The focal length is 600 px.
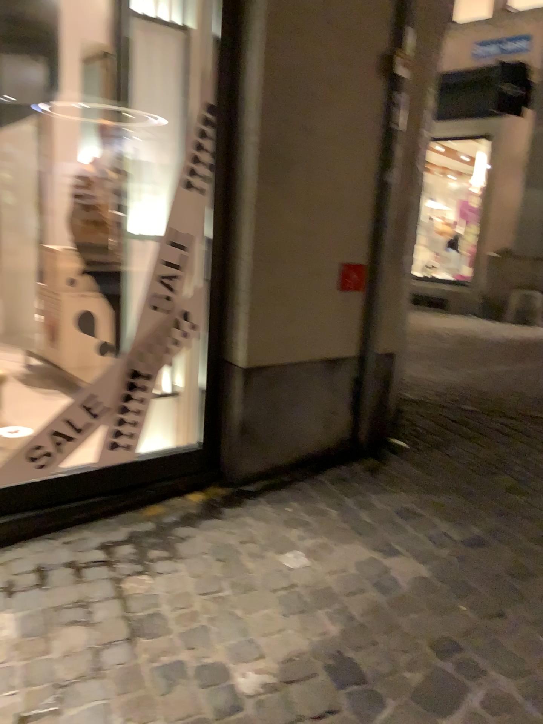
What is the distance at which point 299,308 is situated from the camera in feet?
8.54

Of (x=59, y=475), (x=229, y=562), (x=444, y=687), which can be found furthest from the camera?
(x=59, y=475)

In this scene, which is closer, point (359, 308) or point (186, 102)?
point (186, 102)

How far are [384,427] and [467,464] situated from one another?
51cm

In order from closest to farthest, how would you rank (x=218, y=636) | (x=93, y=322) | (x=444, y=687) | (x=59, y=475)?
(x=444, y=687)
(x=218, y=636)
(x=59, y=475)
(x=93, y=322)

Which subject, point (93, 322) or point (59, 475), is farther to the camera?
point (93, 322)

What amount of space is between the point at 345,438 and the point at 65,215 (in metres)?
2.54

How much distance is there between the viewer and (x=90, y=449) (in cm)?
229

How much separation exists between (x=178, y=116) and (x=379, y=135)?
0.93m

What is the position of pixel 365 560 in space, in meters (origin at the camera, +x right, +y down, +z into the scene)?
(0.32, 0.69, 2.02)

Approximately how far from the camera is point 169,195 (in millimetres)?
2268

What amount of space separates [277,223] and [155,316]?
2.03ft

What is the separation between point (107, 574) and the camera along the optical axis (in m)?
1.93

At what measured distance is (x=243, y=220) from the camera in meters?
2.33

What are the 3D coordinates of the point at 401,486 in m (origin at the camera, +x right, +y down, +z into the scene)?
(0.55, 0.55, 2.51)

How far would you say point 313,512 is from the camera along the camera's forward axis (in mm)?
2330

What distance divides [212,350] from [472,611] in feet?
4.42

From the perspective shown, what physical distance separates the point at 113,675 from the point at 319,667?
0.53m

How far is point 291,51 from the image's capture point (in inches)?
90.5

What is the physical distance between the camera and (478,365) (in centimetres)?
440

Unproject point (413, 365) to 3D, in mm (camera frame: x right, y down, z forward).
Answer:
(1032, 78, 4355)

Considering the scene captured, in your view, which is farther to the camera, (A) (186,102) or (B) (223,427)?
(B) (223,427)

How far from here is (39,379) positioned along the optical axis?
4.12 meters
